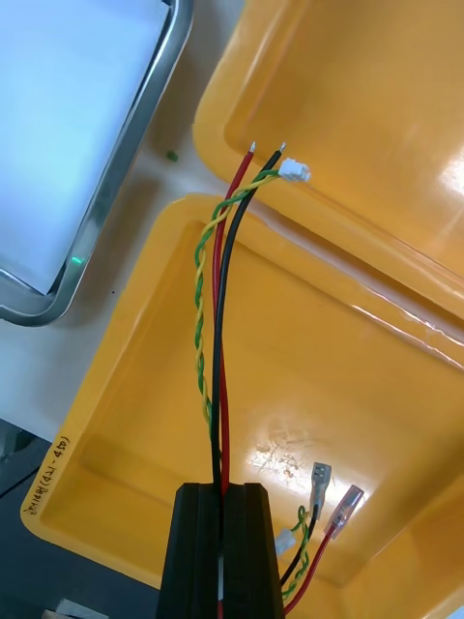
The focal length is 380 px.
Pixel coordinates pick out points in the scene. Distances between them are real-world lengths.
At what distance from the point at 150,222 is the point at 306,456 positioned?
0.782ft

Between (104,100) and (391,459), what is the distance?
0.36 m

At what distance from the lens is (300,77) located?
0.767 ft

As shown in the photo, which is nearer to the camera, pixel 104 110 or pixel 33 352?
pixel 104 110

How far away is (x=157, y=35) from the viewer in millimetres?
227

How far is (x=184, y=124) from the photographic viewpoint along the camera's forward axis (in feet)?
0.82

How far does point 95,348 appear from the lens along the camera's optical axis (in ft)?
1.04

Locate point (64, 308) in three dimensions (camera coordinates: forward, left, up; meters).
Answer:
(0.271, 0.114, 0.001)

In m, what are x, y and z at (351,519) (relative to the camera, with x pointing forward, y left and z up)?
(0.360, -0.121, -0.200)

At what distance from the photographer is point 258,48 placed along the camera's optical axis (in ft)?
0.57

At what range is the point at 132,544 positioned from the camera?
333mm

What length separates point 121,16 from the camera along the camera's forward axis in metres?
0.23

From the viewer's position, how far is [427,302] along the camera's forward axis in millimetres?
218

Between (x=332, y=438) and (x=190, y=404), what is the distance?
0.12 meters

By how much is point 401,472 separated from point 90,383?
0.28m

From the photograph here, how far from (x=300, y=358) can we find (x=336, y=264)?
4.30 inches

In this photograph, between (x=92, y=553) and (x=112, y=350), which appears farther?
(x=92, y=553)

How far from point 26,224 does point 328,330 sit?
238 mm

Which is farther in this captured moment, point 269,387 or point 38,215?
point 269,387

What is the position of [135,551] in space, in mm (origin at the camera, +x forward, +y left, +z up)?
(329, 77, -211)

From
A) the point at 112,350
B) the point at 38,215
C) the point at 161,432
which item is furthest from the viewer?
the point at 161,432

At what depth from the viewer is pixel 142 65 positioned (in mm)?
234

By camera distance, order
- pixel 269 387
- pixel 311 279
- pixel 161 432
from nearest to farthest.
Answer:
pixel 311 279
pixel 269 387
pixel 161 432
